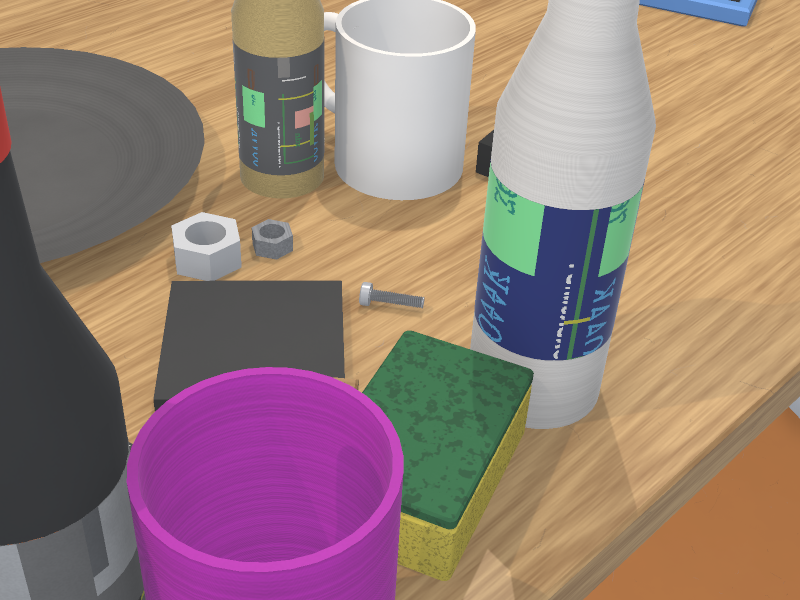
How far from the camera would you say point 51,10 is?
0.787 metres

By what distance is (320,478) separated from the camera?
36.8 cm

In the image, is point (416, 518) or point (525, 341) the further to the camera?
point (525, 341)

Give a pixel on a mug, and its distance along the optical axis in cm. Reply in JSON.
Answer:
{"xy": [401, 95], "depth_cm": 58.2}

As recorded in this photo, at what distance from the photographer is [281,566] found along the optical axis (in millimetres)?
287

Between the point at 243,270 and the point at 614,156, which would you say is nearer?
the point at 614,156

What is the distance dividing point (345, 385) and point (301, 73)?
277 millimetres

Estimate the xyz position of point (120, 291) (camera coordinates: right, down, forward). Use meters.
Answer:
(-0.136, -0.004, 0.551)

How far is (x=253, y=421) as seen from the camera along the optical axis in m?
0.354

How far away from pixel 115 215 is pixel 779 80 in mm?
446

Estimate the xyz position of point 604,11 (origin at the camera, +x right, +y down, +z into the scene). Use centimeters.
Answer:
(6.9, -9.8, 38.4)

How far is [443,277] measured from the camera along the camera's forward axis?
1.872ft

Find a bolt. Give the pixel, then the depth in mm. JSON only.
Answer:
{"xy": [387, 297], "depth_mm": 545}

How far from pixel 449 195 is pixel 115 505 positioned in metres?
0.356

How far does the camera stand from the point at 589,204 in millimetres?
417

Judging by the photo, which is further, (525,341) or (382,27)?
(382,27)

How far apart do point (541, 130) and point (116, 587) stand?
211mm

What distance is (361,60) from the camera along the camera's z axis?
1.895 feet

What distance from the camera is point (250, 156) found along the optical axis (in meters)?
0.608
